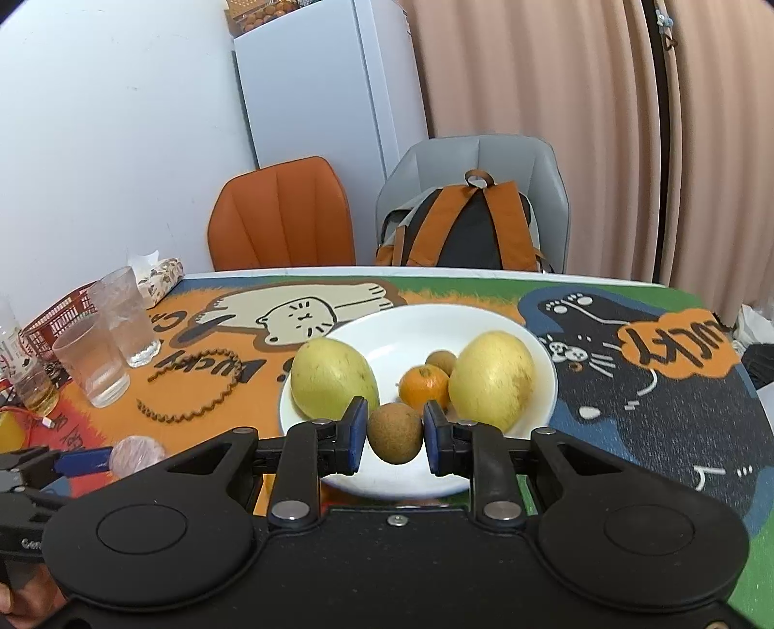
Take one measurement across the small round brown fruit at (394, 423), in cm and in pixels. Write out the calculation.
True size ~ 2.3 cm
Edges: (394, 402), (394, 464)
Size in the image = 464 - 402 = 62 px
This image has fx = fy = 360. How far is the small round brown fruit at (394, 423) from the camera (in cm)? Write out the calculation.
Distance = focal length * true size / size in the image = 360 * 2.3 / 62 = 13.4 cm
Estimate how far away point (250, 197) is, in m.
1.08
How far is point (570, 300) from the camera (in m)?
0.39
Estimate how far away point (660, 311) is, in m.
0.34
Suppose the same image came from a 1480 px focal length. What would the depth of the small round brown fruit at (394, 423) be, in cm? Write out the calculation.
Distance = focal length * true size / size in the image = 1480 * 2.3 / 62 = 54.9 cm
